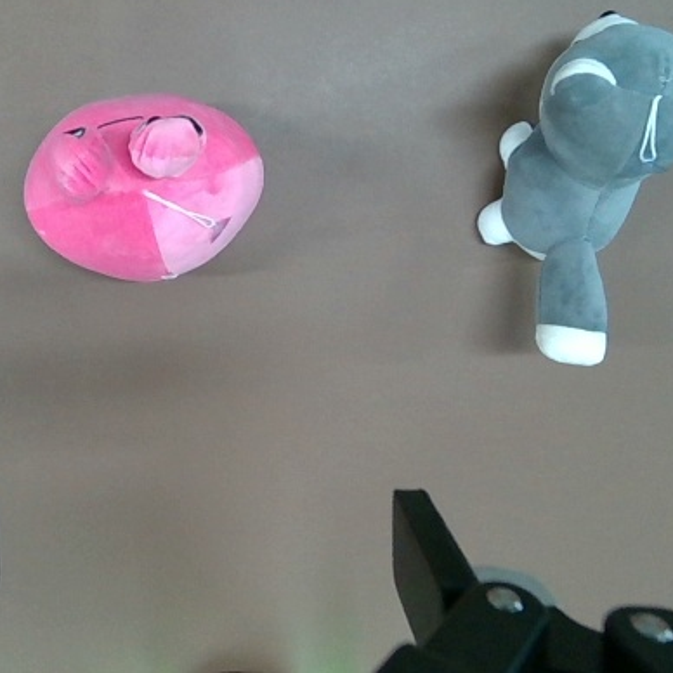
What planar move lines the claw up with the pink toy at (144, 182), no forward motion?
Left by 53 mm / up by 77 mm

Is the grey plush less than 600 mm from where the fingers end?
Yes

